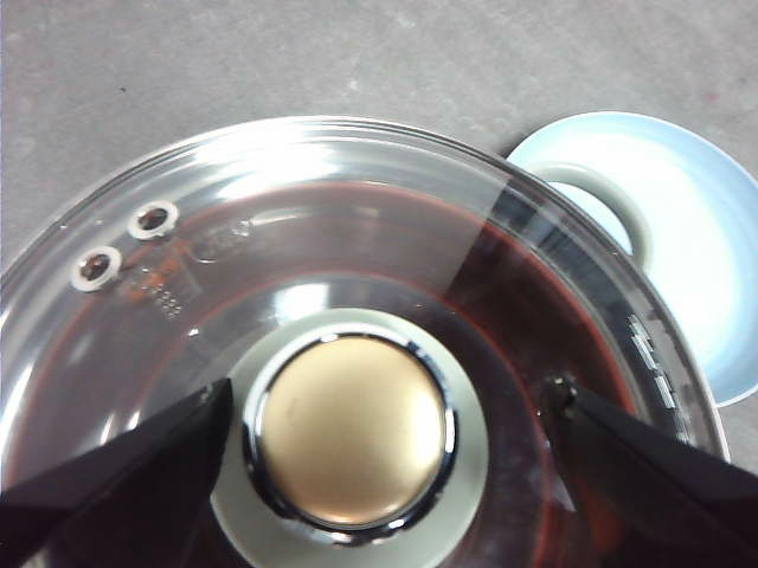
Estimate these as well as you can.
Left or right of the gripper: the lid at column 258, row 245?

left

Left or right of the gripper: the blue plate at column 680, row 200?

right

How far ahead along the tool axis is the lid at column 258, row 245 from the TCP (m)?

~0.076 meters

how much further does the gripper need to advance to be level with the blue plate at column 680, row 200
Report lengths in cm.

~26.2 centimeters

